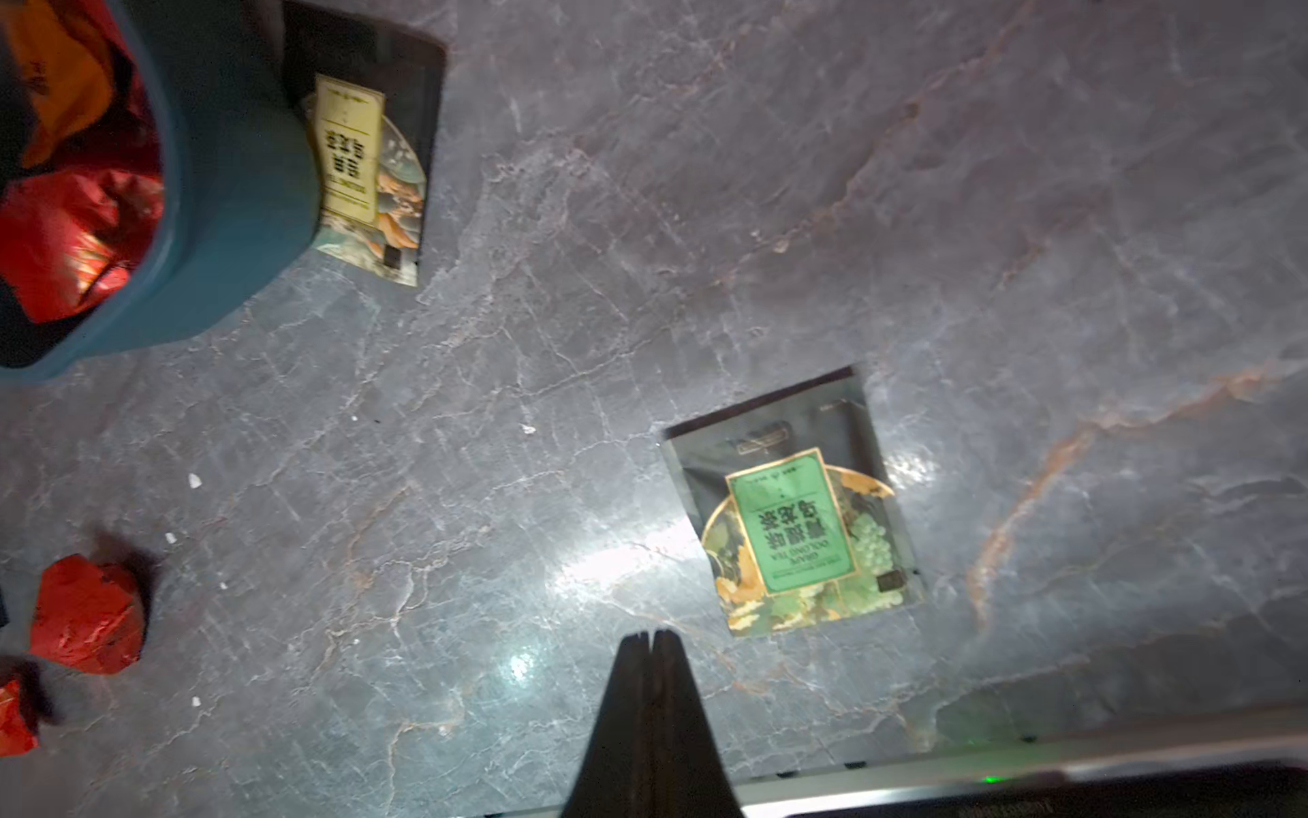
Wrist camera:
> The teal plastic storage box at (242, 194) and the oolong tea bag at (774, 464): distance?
21.7 cm
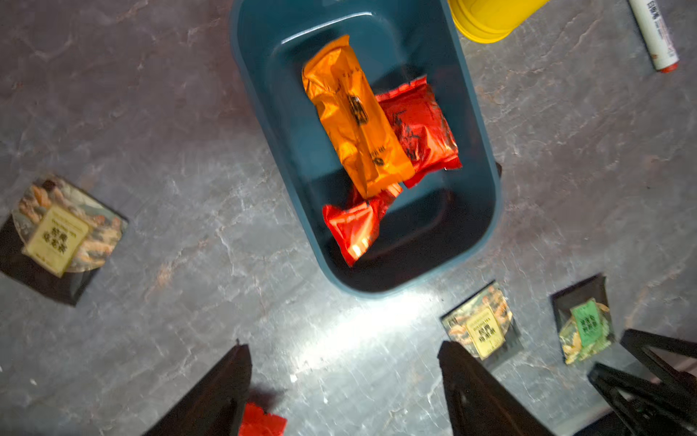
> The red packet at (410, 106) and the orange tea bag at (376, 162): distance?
5.6 cm
